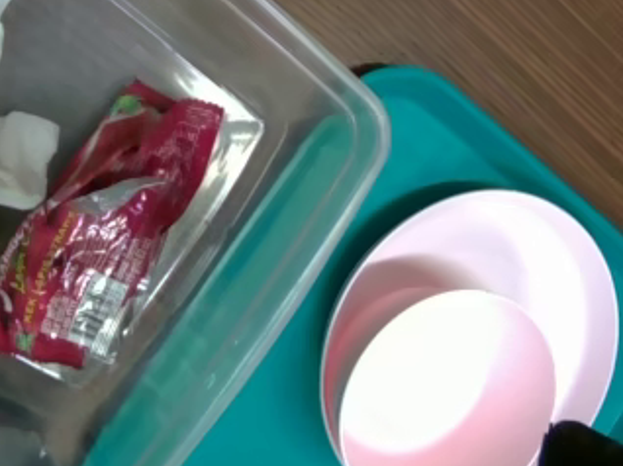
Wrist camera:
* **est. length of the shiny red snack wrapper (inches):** 5
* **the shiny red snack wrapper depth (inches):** 10
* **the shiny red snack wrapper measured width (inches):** 2
